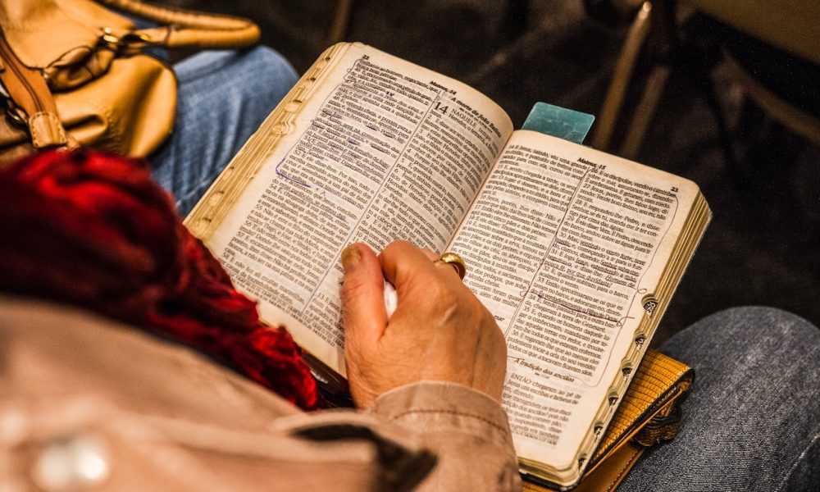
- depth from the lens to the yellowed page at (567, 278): 0.438 m
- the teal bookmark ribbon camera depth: 0.490 m
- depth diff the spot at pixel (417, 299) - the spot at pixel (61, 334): 0.124 m
